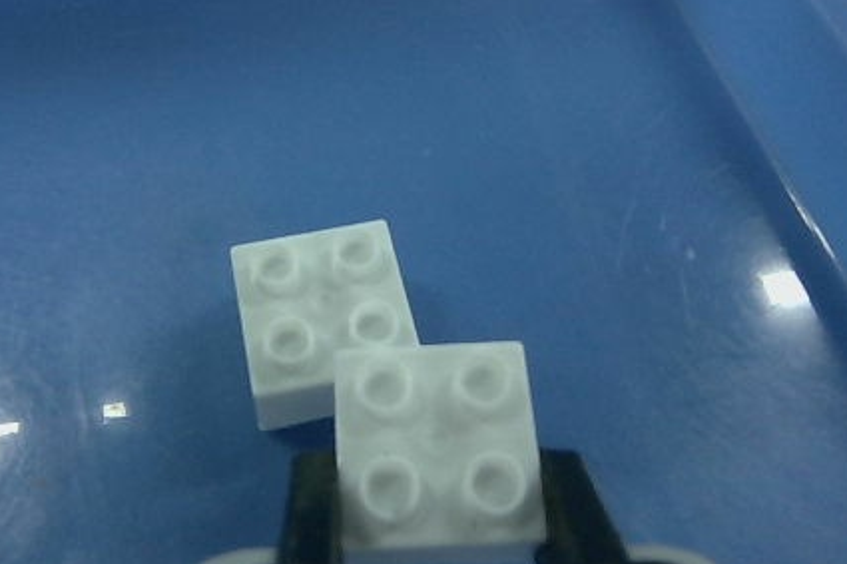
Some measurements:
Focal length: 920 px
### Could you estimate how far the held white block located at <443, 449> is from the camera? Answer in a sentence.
In camera coordinates, the held white block located at <443, 449> has a depth of 14.1 centimetres.

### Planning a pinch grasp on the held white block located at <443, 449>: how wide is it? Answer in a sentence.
The physical width of the held white block located at <443, 449> comes out to 3.1 centimetres.

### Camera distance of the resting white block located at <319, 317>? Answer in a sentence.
From the lens, the resting white block located at <319, 317> is about 17.2 centimetres away.

